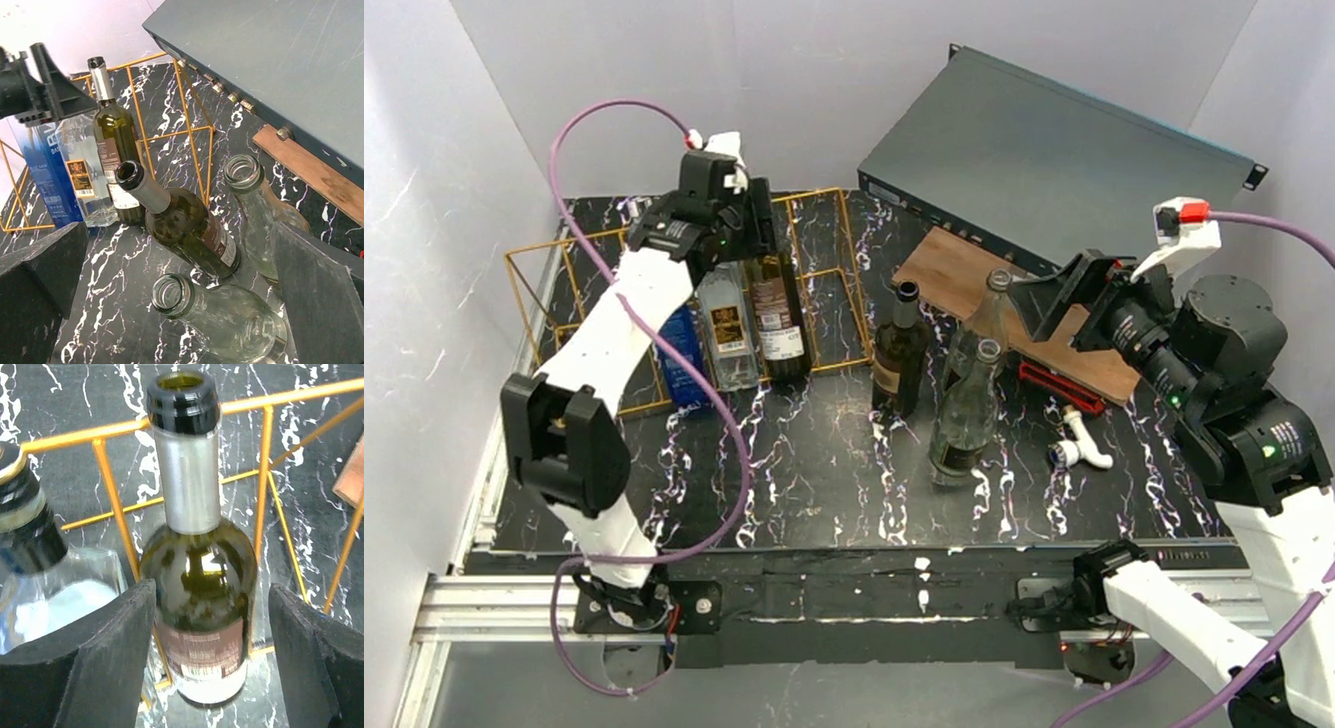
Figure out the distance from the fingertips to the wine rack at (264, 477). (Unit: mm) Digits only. 77
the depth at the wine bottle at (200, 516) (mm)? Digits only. 157
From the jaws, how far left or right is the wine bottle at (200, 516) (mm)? left: 5
